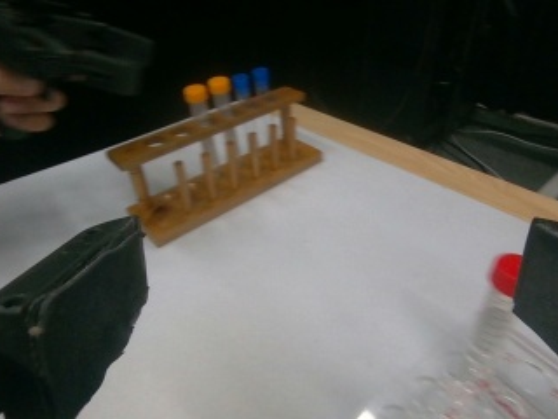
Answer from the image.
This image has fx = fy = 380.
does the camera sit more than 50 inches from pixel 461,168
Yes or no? No.
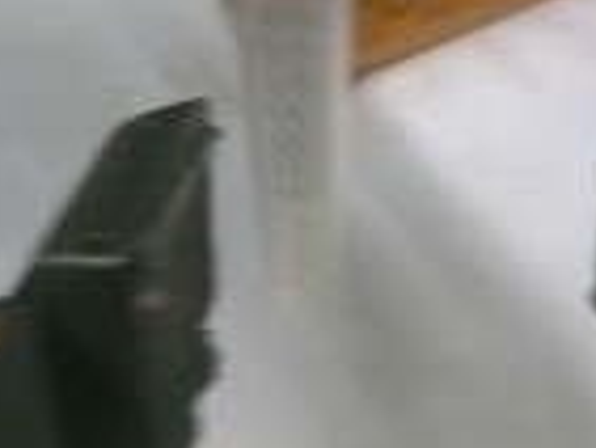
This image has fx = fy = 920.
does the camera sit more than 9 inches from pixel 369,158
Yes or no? Yes.
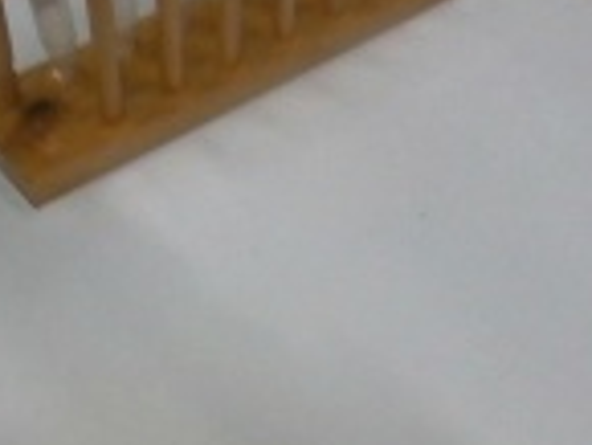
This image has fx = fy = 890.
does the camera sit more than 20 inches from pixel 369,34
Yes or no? No.
